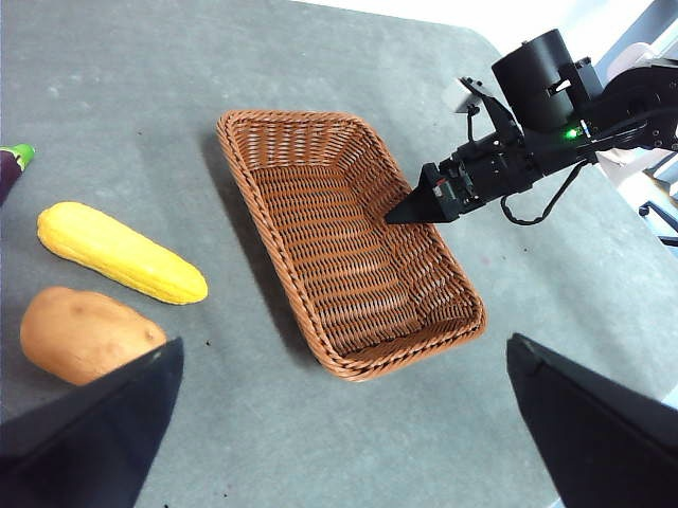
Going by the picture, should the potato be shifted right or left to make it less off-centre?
Right.
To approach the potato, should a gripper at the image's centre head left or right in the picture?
Left.
